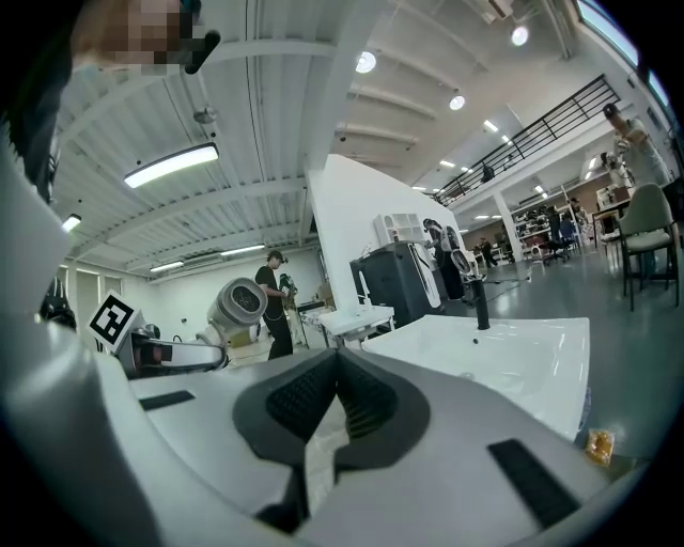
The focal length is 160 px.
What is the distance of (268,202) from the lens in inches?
110.25

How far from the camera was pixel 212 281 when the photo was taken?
156.69 inches

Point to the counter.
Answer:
(503, 357)

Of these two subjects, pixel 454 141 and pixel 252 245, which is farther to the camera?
pixel 454 141

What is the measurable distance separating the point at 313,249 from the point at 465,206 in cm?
570.9

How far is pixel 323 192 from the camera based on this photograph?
1941 mm

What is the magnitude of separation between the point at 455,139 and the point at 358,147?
3.844 m

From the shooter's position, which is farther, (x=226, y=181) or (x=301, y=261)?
(x=301, y=261)

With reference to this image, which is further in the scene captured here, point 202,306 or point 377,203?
point 202,306

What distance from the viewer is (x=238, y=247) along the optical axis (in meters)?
3.856

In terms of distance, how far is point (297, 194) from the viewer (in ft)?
9.289

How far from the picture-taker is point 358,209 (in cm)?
306.0

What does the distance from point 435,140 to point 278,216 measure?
6.863 metres

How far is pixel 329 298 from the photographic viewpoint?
275.2cm

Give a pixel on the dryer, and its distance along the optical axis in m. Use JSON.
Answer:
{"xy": [238, 303], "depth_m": 0.189}

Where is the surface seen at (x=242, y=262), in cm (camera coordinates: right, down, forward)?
(-292.5, -19.1, 434.1)

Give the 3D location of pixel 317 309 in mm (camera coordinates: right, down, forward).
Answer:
(-329, 572, 2229)

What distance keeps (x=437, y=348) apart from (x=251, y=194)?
2.753 metres

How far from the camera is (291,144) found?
168.7 centimetres
